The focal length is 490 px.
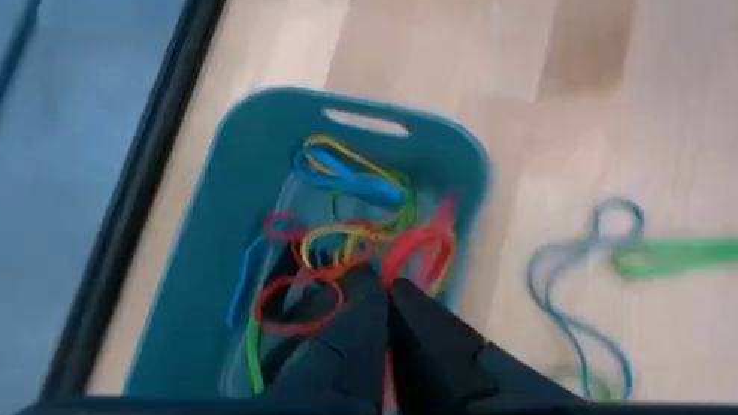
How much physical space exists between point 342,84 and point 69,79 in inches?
8.89

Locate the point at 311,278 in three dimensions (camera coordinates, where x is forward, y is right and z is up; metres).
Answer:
(0.289, -0.035, -0.043)

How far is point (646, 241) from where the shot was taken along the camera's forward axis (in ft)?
0.929

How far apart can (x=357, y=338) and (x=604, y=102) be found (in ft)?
0.945

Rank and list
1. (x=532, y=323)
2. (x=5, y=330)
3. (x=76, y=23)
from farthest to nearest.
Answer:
(x=76, y=23) > (x=5, y=330) > (x=532, y=323)

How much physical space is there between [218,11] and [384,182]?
0.198 metres

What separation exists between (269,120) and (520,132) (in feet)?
0.513

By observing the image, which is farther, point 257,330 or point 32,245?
point 32,245

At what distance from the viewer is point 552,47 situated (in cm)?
32.3

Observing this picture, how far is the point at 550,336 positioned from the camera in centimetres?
27.8

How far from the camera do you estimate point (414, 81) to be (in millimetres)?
332

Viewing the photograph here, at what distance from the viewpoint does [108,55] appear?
37.3 centimetres

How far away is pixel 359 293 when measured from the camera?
0.282 meters

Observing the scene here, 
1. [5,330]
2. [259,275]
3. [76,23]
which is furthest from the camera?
[76,23]

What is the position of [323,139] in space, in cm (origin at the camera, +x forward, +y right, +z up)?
(29.6, -2.8, 4.2)

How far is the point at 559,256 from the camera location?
11.36 inches

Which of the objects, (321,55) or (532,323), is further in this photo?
(321,55)

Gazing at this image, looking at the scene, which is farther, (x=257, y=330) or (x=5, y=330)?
(x=5, y=330)

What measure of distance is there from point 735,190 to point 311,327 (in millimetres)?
253

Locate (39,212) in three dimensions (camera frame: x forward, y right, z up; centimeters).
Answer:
(35.3, -25.2, -0.4)

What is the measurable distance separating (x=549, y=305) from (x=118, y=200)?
29.2 centimetres

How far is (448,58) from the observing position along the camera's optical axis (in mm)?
333

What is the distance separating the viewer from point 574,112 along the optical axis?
12.18 inches
